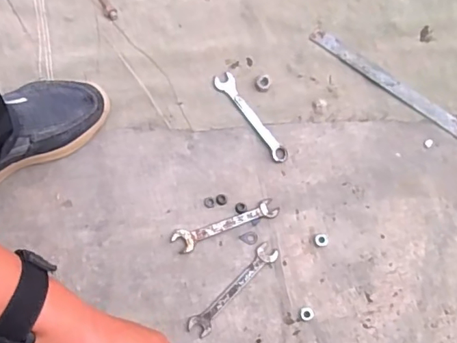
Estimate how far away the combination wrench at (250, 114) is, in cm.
69.3
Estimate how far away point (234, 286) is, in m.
0.665
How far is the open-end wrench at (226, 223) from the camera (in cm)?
67.6
